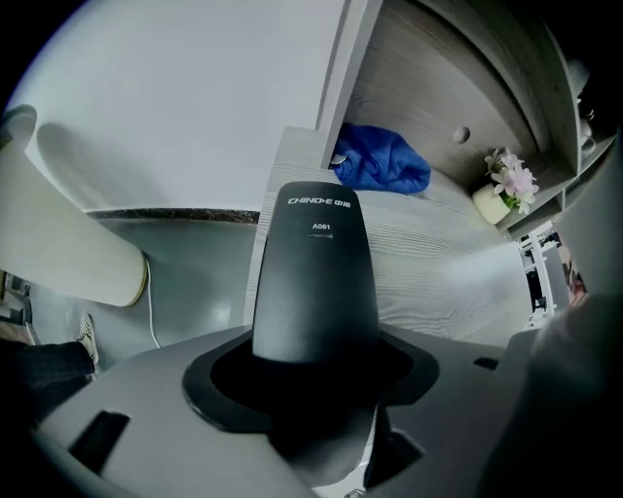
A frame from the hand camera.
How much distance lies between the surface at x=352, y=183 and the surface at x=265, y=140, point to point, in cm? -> 26.9 cm
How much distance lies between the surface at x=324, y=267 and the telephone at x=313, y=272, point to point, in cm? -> 0.6 cm
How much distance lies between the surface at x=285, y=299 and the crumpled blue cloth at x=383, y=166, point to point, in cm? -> 19.0 cm
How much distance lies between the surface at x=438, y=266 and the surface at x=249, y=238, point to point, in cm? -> 63.1 cm
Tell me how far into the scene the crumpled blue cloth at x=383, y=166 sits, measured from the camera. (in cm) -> Around 16.2 cm.
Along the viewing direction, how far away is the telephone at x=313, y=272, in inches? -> 3.0 in from the camera.
